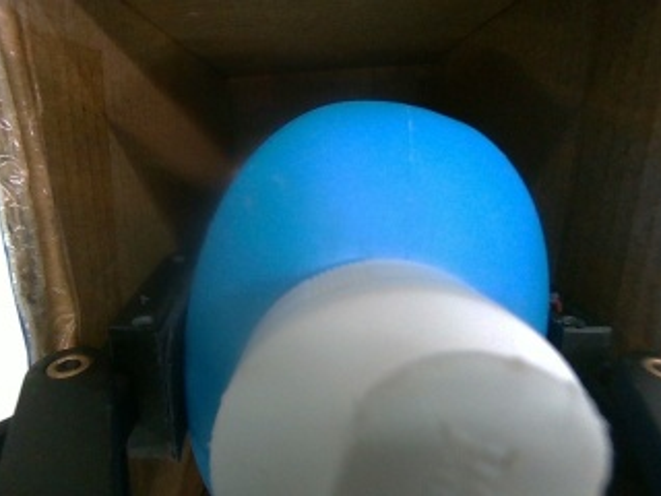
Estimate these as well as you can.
Depth reading at the spot at pixel (120, 100), in mm? Answer in JSON. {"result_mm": 78}
is the camera less than 60 mm away from the spot at pixel (257, 238)
Answer in JSON. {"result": false}
how about the spot at pixel (1, 187), is it farther than 25 mm from the camera
Answer in JSON. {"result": true}
